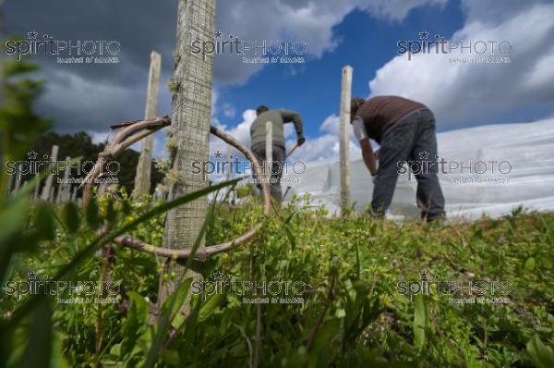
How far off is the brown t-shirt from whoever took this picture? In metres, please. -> 3.12 metres.
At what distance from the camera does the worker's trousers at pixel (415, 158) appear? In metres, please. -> 3.08 metres.
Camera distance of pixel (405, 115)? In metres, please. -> 3.01 metres.
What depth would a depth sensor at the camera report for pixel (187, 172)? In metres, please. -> 1.21 metres.
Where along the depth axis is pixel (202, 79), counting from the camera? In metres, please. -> 1.23 metres.
